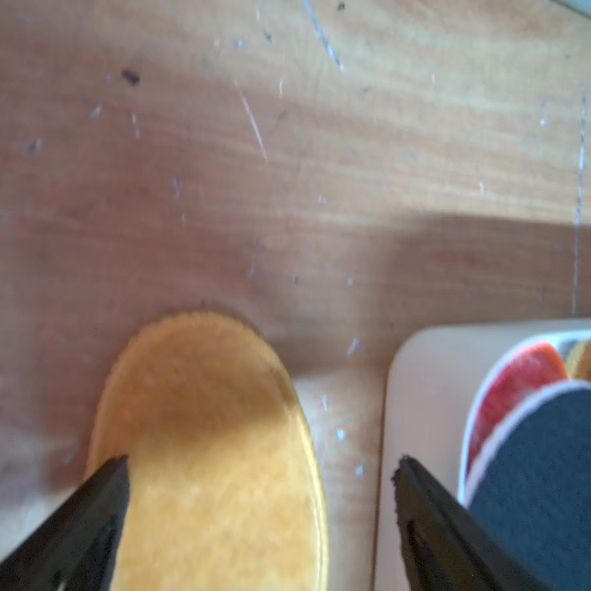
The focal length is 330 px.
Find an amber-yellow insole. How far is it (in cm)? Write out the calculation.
Location: (200, 413)
Edge pixels: (89, 451), (313, 451)
Size in the image = 313 - 89 = 224 px
Physical size: about 6.9 cm
Depth = focal length * physical size / size in the image = 330 * 6.9 / 224 = 10.2 cm
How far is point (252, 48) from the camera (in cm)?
10.0
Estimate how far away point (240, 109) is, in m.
0.10
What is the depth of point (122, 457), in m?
0.09
